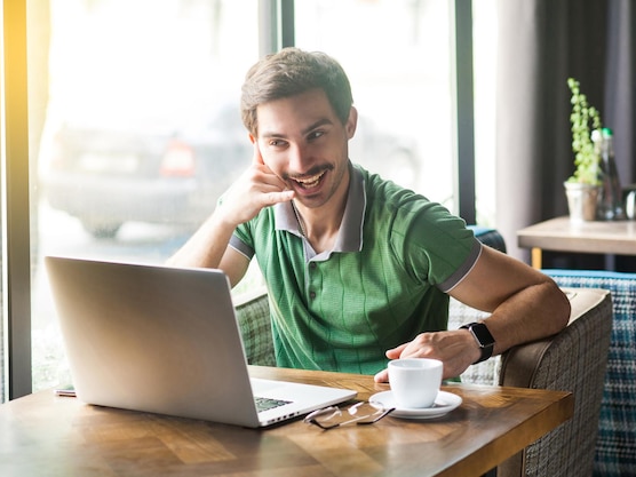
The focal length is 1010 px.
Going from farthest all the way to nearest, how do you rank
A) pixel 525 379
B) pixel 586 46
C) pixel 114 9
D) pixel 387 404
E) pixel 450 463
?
pixel 586 46, pixel 114 9, pixel 525 379, pixel 387 404, pixel 450 463

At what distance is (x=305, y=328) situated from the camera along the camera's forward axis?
2.17 metres

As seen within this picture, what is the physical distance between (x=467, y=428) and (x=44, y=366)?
128 centimetres

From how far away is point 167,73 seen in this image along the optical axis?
2737mm

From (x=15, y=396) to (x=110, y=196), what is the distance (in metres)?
0.55

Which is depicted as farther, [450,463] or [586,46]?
[586,46]

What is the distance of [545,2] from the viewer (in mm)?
4267

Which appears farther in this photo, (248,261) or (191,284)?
(248,261)

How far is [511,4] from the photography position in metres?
4.24

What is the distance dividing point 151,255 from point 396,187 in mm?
791

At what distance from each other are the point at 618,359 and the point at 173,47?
1.49 meters

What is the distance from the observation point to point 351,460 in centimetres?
132

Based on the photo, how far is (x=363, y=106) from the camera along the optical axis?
3.80 m

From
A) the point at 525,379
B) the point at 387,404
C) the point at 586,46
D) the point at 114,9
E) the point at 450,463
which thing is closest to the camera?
the point at 450,463

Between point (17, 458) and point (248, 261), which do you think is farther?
point (248, 261)

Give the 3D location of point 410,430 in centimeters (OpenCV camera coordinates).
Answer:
(13, 27, 145)

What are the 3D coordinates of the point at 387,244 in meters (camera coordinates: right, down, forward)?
(0.14, 0.01, 2.10)

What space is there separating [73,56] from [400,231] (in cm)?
91

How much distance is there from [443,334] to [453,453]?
19.4 inches

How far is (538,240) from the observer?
3.58 metres

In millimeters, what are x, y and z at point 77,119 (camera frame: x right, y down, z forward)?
(-571, -282, 2418)

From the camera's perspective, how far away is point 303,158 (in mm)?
2102

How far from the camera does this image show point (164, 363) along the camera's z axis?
1.53 metres
